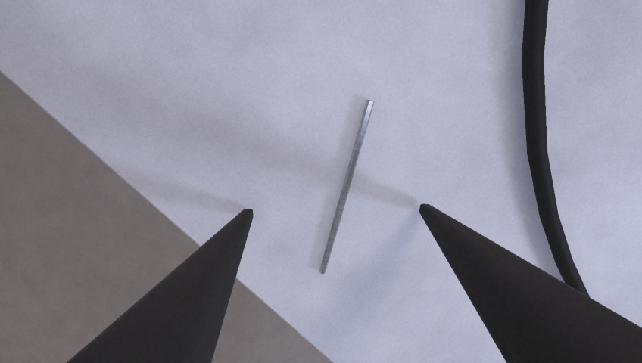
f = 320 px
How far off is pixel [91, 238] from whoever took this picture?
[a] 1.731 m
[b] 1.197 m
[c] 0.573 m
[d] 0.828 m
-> [d] 0.828 m
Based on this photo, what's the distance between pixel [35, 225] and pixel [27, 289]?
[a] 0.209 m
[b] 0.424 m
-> [a] 0.209 m
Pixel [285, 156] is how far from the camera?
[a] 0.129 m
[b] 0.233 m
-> [a] 0.129 m
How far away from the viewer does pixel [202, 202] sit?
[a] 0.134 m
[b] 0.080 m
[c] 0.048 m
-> [a] 0.134 m
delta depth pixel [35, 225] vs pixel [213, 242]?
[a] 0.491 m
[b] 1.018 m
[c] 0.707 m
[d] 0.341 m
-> [c] 0.707 m
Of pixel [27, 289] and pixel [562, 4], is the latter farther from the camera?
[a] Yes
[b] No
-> [b] No
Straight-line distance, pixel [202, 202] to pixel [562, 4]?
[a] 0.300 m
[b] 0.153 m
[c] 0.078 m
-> [b] 0.153 m
